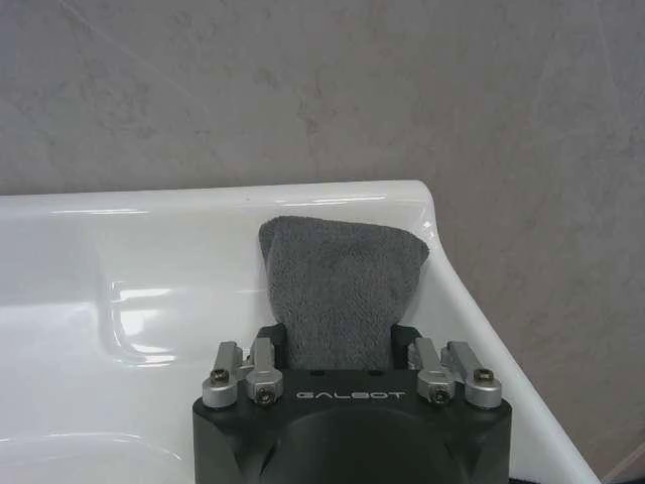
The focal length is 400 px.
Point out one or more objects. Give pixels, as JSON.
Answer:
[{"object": "towel", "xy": [342, 286]}]

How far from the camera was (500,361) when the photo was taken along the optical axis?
7.22 inches

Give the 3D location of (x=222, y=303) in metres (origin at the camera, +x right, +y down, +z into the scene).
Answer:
(-0.058, 0.036, 0.240)

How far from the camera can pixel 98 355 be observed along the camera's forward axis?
0.751 feet

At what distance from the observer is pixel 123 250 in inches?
9.34

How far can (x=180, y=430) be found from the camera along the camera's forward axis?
0.646 feet

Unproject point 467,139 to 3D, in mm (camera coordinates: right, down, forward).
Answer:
(105, -73, 273)

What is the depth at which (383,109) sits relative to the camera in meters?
0.248

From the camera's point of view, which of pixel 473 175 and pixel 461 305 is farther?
pixel 473 175

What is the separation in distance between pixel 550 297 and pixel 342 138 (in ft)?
0.977

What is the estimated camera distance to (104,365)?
0.735 ft

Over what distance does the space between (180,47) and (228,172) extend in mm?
76

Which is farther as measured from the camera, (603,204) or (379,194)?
(603,204)

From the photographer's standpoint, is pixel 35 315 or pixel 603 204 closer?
pixel 35 315

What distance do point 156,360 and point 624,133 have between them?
0.369 meters

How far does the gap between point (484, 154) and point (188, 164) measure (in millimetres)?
206

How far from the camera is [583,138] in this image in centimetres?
29.2

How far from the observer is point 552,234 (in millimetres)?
347
